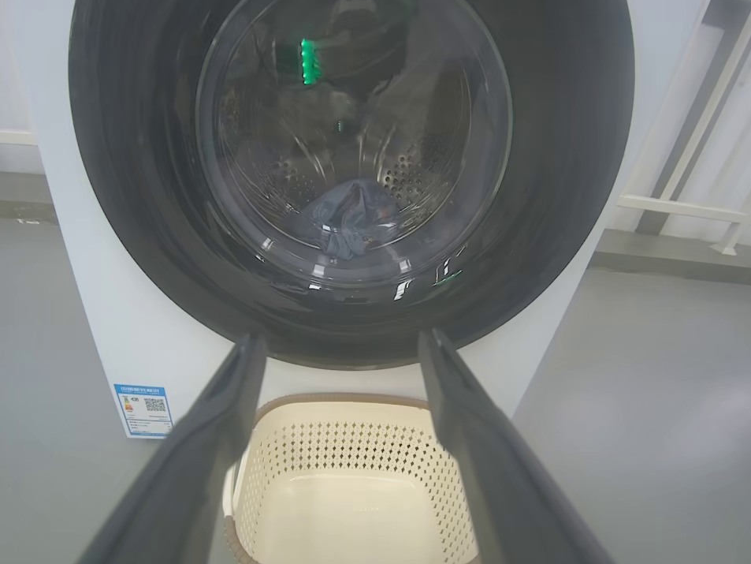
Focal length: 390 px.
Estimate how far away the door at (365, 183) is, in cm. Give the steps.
Physical size ≈ 47.7 cm
Edge pixels: (91, 183), (613, 183)
Apparent size = 613 - 91 = 522 px
Distance = focal length × physical size / apparent size = 390 × 47.7 / 522 = 35.6 cm
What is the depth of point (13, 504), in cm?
48.5
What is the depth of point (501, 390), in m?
0.562
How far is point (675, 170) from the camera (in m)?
1.351
